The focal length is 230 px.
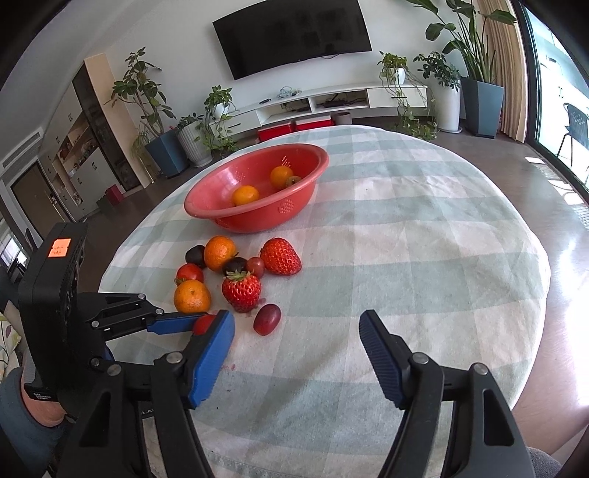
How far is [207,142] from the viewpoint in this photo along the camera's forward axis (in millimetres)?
2391

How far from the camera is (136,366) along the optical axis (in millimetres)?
65

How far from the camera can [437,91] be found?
1.510 metres

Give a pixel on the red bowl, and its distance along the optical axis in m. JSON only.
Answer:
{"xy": [294, 209], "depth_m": 0.264}

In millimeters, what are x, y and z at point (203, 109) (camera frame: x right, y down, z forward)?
(-1187, -1886, 2304)

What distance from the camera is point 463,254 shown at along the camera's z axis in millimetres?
188

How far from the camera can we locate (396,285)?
0.190m

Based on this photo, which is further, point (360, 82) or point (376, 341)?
point (360, 82)

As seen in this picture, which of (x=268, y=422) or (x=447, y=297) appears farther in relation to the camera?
(x=447, y=297)

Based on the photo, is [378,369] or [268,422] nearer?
[378,369]

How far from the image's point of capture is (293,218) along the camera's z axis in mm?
295

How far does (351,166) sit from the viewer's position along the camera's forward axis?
0.364 m

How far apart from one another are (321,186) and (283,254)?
16.8cm

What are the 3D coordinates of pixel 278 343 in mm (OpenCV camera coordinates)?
(-14, 75, 180)

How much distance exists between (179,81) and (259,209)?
3.151 meters

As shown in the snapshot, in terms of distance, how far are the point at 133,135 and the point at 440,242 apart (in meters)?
3.723

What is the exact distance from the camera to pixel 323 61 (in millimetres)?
1841

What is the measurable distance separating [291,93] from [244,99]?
0.579 m
